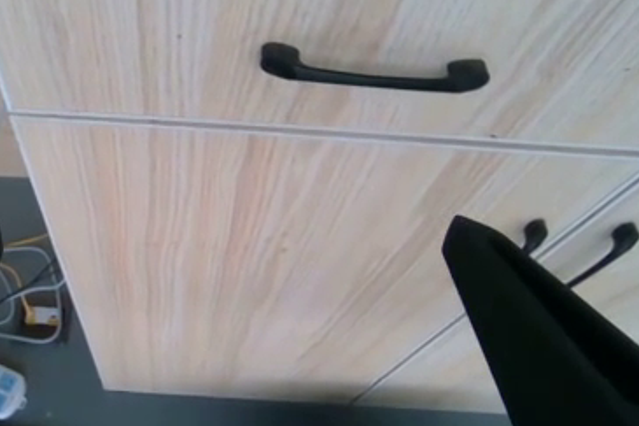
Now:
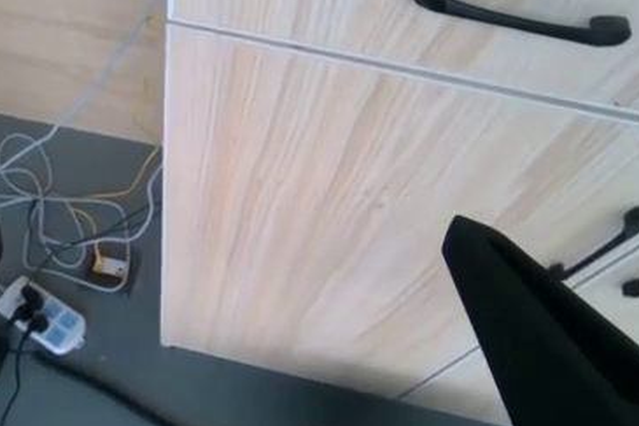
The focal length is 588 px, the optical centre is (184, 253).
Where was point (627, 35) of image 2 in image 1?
[486, 78]
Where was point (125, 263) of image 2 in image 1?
[56, 310]
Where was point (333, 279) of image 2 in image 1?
[258, 316]
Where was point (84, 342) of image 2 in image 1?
[27, 401]
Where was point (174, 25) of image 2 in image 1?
[17, 116]
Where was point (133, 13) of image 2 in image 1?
hidden
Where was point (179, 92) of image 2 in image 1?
[45, 175]
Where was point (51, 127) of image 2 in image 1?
out of view
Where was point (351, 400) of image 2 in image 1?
[307, 411]
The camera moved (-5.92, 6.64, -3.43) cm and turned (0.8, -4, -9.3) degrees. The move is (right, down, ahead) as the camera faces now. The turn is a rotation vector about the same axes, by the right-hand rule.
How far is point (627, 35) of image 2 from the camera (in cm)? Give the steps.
In image 1: (486, 78)
Lens distortion: small
With the camera's turn undone = (486, 78) rotated by (-0.8, 4, 9.3) degrees = (564, 136)
Shift in y = 136 - 35 = 101 px
Pixels from centre = 136 - 253 = -117 px
Depth = (focal length · move down - pixels from centre · move ahead) / shift = (588 · 6.64 - (-117) · (-3.43)) / 101 = (3904.32 - 401.31) / 101 = 3503.01 / 101 = 34.7 cm
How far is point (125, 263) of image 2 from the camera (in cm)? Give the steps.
In image 1: (56, 310)
Lens distortion: small
With the camera's turn undone = (56, 310) rotated by (-0.8, 4, 9.3) degrees = (90, 300)
Shift in y = 300 - 263 = 37 px
Pixels from centre = 300 - 253 = 47 px
Depth = (focal length · move down - pixels from centre · move ahead) / shift = (588 · 6.64 - 47 · (-3.43)) / 37 = (3904.32 - (-161.21)) / 37 = 4065.53 / 37 = 109.9 cm
